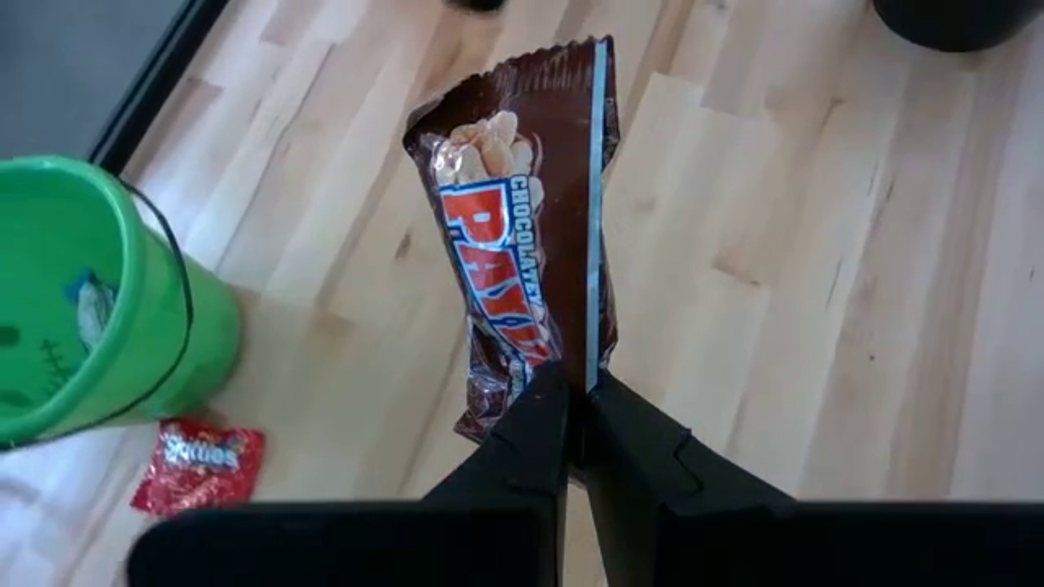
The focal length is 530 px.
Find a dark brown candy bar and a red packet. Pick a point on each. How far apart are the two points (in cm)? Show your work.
Dark brown candy bar: pixel (513, 139), depth: about 9.1 cm
Red packet: pixel (201, 475), depth: about 36.2 cm
Offset across the image: about 26.8 cm
Depth offset = 36.2 - 9.1 = 27.1 cm
Total distance = sqrt(offset across the image^2 + depth offset^2) = sqrt(26.8^2 + 27.1^2) = 38.1 cm
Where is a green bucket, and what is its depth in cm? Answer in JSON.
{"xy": [157, 364], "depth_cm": 29.9}
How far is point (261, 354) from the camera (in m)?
0.390
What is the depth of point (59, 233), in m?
0.341
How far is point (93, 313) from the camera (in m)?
0.347
